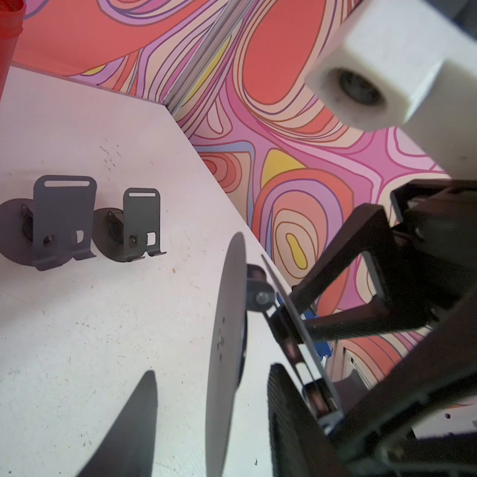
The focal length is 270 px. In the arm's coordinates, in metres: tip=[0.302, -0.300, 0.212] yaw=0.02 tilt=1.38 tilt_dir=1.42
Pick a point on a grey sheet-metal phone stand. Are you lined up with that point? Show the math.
Grey sheet-metal phone stand: pixel (41, 242)
Spot straight below the gripper: (26, 472)
Offset right in the image ≈ -0.069 m (measured in the arm's xy plane; from this camera angle, the point appears right of the landing spot)
Offset up in the image ≈ 0.146 m
Image right, in the arm's axes = (cos(yaw), sin(yaw)) = (cos(0.02), sin(0.02)) = (1.000, 0.020)
Image up, in the arm's axes = (-sin(yaw), cos(yaw)) = (-0.020, 1.000)
Move = offset right * image right + offset up * image up = -0.069 * (1.000, 0.020) + 0.146 * (-0.020, 1.000) = (-0.072, 0.145) m
Goal = tip + move = (0.302, -0.300) + (-0.072, 0.145) = (0.230, -0.155) m
Length of the move = sqrt((-0.072)^2 + 0.145^2) = 0.162 m
Lined up (within 0.02 m)? 0.162 >= 0.02, so no
